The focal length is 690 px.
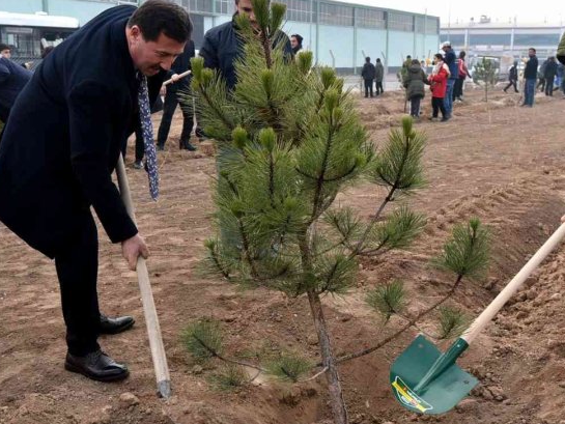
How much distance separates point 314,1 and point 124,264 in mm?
43020

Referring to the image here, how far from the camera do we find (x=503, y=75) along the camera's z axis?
52.0 meters

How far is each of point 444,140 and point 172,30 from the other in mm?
11200

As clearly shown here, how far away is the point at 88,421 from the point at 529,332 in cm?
257

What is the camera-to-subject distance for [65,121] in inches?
115

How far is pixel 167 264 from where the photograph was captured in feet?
16.7

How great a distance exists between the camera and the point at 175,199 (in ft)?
24.5

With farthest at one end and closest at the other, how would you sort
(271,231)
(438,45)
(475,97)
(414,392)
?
(438,45) → (475,97) → (414,392) → (271,231)

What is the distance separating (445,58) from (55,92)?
51.8ft

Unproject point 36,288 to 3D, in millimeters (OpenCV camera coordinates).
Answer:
(-1655, 518, 4702)

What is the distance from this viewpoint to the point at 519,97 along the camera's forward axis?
26.4 metres

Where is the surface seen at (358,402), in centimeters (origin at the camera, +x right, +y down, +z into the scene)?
(38, 96, 345)

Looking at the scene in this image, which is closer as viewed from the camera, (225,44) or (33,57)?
(225,44)

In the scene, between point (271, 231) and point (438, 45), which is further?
point (438, 45)

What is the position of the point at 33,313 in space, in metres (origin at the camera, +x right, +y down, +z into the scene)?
(-1.51, 0.62, 4.24)

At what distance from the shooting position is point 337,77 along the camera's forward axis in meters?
2.36

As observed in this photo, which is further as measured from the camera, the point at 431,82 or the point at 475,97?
the point at 475,97

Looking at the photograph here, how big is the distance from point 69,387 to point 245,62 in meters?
1.71

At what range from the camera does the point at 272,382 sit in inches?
131

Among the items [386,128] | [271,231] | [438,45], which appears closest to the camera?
[271,231]

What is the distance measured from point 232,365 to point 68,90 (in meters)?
1.30

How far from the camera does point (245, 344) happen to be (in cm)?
366

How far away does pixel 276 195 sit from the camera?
2202 millimetres
